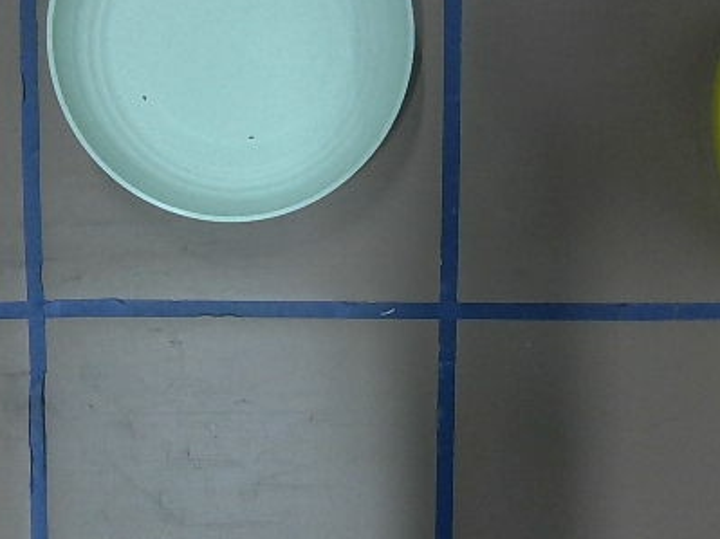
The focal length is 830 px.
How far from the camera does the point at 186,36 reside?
18.46 inches

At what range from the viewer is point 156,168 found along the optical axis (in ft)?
1.54

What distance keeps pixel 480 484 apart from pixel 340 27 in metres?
0.28

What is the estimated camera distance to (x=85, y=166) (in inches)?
18.81

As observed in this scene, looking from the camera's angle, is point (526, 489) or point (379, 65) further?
point (526, 489)

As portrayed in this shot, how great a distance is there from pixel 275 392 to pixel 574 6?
0.917 feet

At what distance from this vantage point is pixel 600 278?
1.598 ft

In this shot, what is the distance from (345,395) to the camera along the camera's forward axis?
491 mm

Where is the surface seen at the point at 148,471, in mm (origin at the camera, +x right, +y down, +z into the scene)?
(-126, 121, 493)

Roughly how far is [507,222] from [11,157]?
29.0 cm

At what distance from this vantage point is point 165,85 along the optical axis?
47.1 cm

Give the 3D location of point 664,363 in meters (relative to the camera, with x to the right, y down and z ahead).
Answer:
(0.176, 0.054, 0.491)

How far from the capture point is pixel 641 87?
18.83 inches

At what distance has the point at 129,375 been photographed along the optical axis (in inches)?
19.24

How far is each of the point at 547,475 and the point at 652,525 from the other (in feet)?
0.23

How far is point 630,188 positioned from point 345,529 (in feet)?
0.85

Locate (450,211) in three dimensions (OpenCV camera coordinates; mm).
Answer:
(52, -33, 483)

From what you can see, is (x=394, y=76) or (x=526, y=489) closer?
(x=394, y=76)

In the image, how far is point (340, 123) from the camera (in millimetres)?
471

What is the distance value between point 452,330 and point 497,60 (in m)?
0.16
